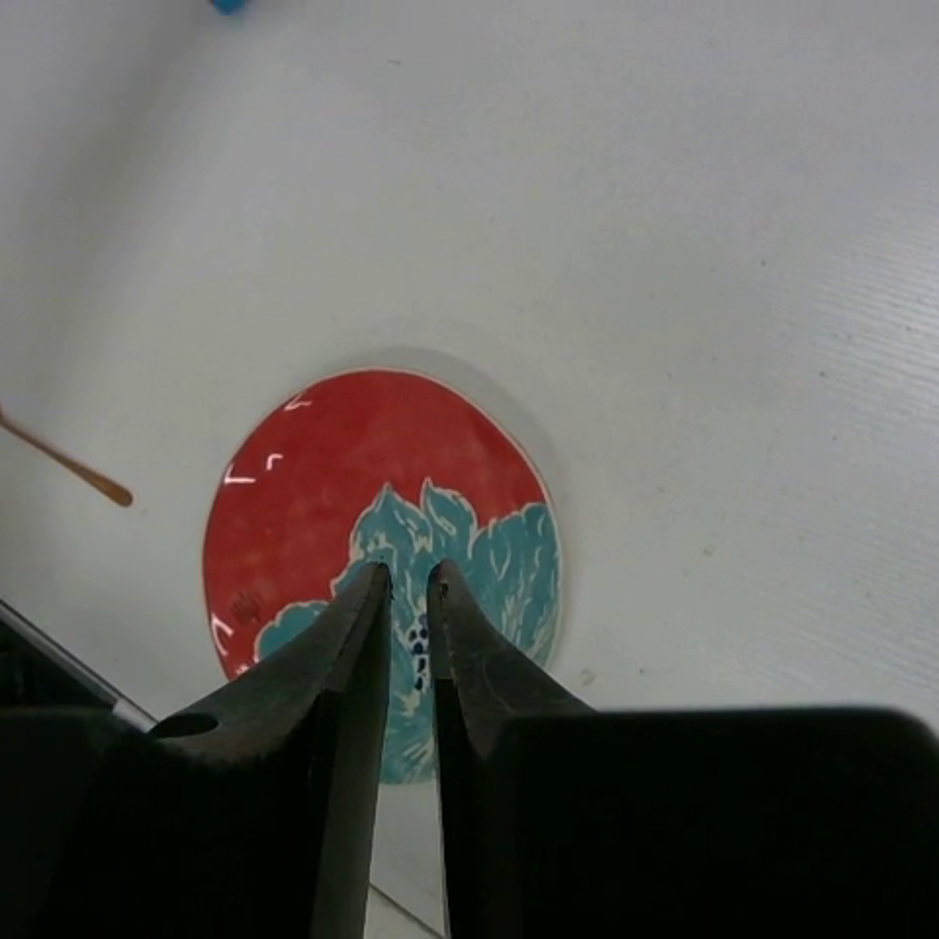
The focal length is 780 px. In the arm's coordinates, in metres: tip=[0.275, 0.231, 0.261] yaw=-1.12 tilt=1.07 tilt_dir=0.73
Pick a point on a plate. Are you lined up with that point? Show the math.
Plate: pixel (378, 464)
Spot straight below the gripper: (657, 571)
Error right in the picture ≈ -0.139 m
Error up in the picture ≈ 0.058 m
Picture right, in the arm's axes = (cos(yaw), sin(yaw)) = (cos(-1.12), sin(-1.12)) = (0.436, -0.900)
Picture up, in the arm's axes = (-sin(yaw), cos(yaw)) = (0.900, 0.436)
Move = error right · picture right + error up · picture up = -0.139 · (0.436, -0.900) + 0.058 · (0.900, 0.436) = (-0.008, 0.150) m
Target = tip + move = (0.275, 0.231) + (-0.008, 0.150) = (0.267, 0.381) m
Distance to move = √((-0.008)² + 0.150²) = 0.150 m
Lined up (within 0.02 m)? 0.150 ≥ 0.02, so no
